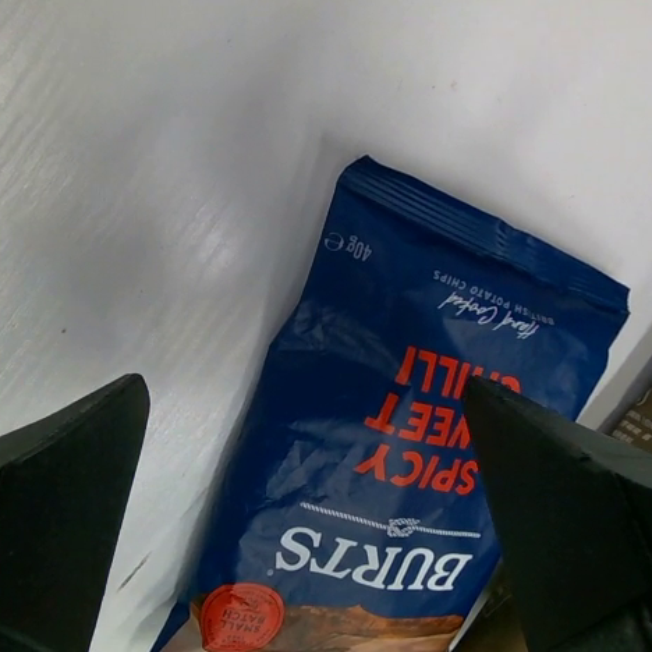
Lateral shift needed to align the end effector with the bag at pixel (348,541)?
right by 13 mm
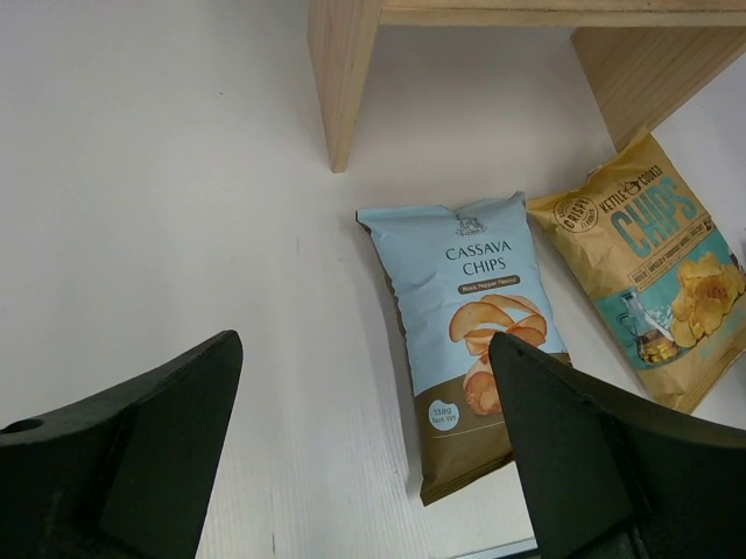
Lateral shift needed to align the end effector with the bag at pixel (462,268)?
right by 80 mm
